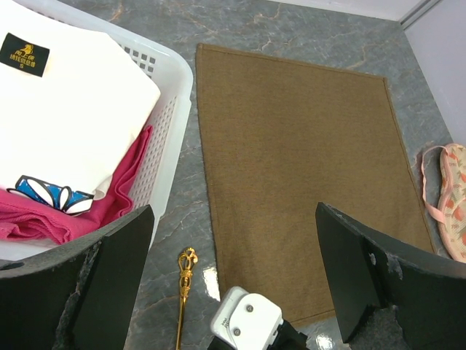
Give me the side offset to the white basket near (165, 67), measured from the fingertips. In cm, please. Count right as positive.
-8.8
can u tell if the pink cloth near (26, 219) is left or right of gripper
left
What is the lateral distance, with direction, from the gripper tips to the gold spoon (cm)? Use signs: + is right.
-6.4
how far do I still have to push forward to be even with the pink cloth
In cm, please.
5.3
